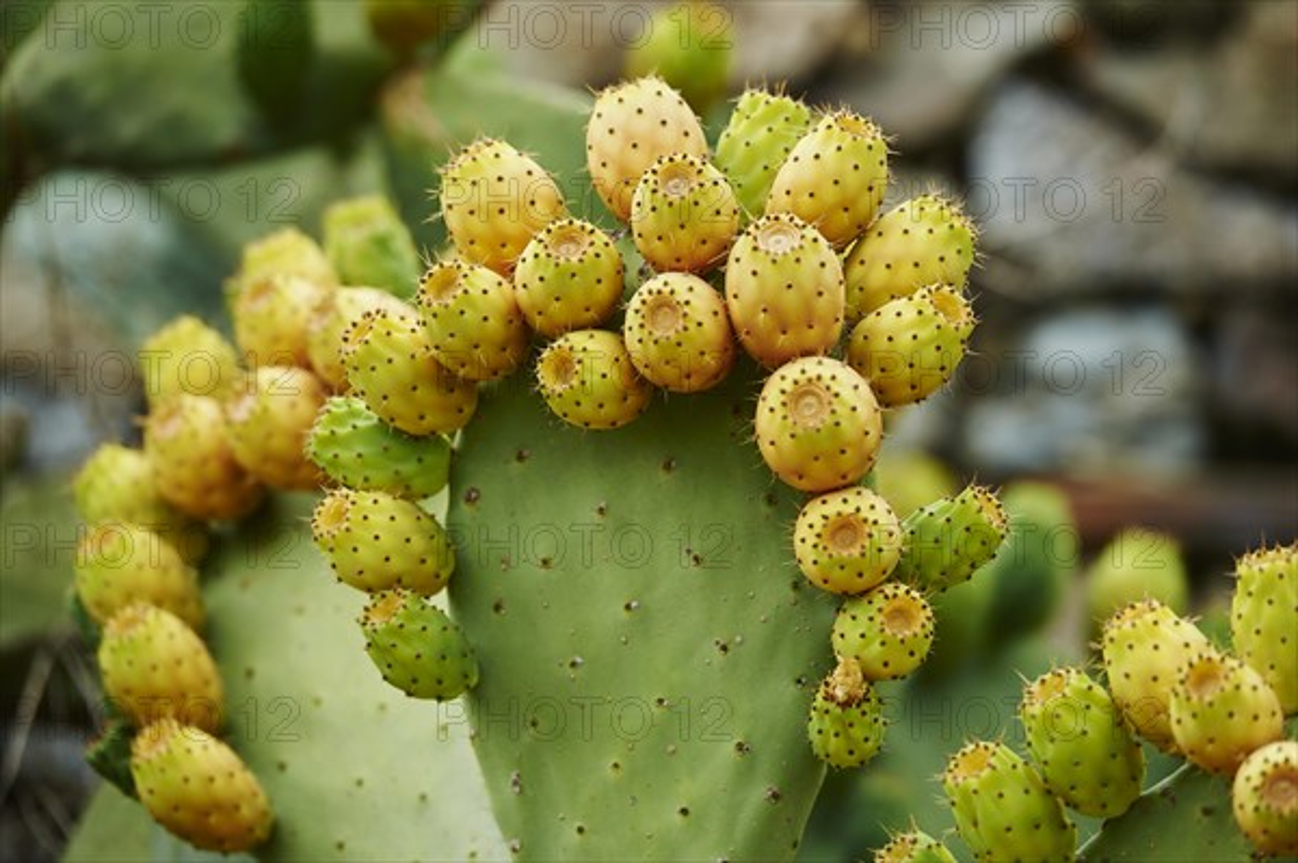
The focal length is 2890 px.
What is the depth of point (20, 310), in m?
2.635
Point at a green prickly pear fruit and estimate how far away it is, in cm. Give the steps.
Location: (1268, 617)
Endpoints: (1262, 550), (1286, 712)
Size in the image = √((1286 - 1262)² + (712 - 550)²) = 164 px
Real size ≈ 6.5 cm
Distance from the camera = focal length × real size / size in the image = 2890 × 6.5 / 164 = 114.5 cm
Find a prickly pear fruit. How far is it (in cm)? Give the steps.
Location: (1147, 665)
Endpoints: (1147, 600), (1151, 742)
Size in the image = √((1151 - 1147)² + (742 - 600)²) = 142 px
Real size ≈ 5.7 cm
Distance from the camera = focal length × real size / size in the image = 2890 × 5.7 / 142 = 116.0 cm
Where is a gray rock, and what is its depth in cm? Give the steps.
Location: (1087, 396)
Endpoints: (968, 412), (1199, 386)
Size in the image = √((1199 - 968)² + (412 - 386)²) = 232 px
Real size ≈ 24.0 cm
Distance from the camera = focal length × real size / size in the image = 2890 × 24.0 / 232 = 299.0 cm
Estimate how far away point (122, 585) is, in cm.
143.8
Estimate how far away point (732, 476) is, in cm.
124.9
